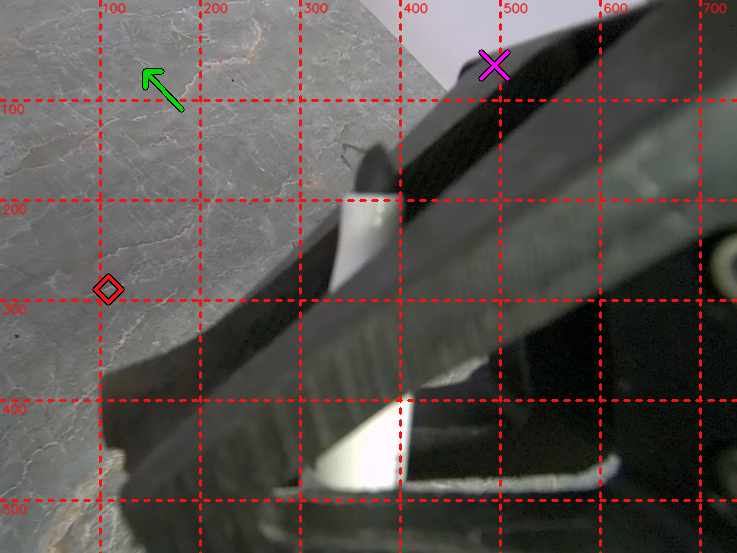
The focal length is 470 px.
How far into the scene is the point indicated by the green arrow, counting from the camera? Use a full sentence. The distance from the camera to the point indicated by the green arrow is 14.9 inches.
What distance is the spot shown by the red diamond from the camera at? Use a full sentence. From where the picture was taken, the spot shown by the red diamond is about 10.2 inches away.
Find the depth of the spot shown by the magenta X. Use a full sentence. The spot shown by the magenta X is at a depth of 3.3 inches.
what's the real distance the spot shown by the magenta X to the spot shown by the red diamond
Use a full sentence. The distance from the spot shown by the magenta X to the spot shown by the red diamond is 9.8 inches.
